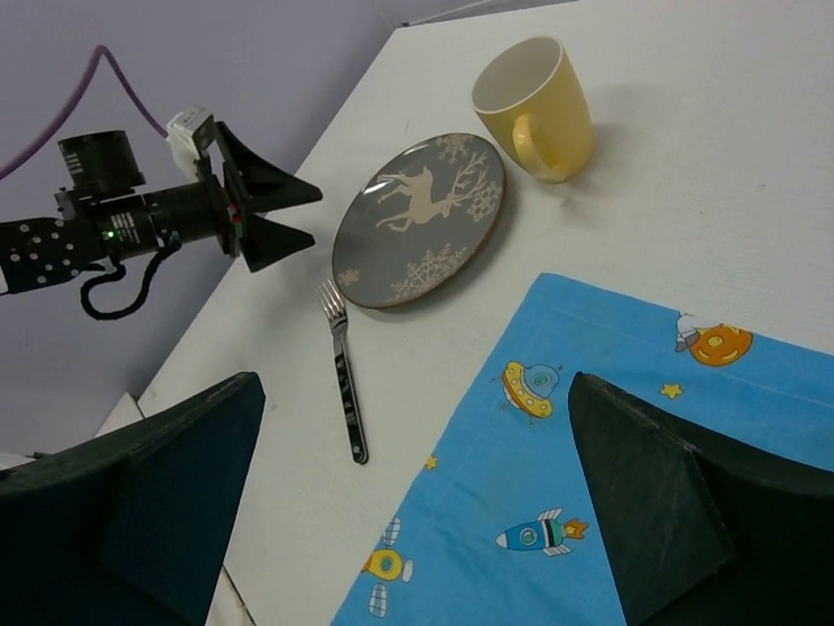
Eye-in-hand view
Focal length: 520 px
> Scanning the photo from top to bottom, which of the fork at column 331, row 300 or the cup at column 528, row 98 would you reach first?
the cup
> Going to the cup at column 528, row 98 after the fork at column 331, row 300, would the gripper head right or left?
right
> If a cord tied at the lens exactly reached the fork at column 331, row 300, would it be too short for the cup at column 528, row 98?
no
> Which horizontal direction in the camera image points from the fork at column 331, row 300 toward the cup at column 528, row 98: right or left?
right
